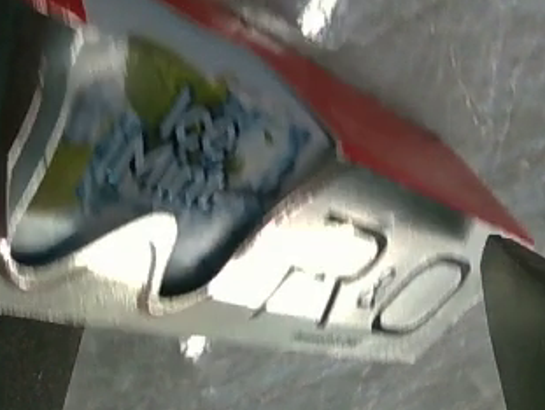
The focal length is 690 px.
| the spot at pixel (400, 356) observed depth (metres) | 0.178 |
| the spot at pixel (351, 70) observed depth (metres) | 0.159 |
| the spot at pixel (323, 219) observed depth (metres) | 0.121 |
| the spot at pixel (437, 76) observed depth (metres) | 0.174 |
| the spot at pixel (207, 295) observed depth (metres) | 0.121 |
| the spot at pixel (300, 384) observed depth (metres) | 0.252 |
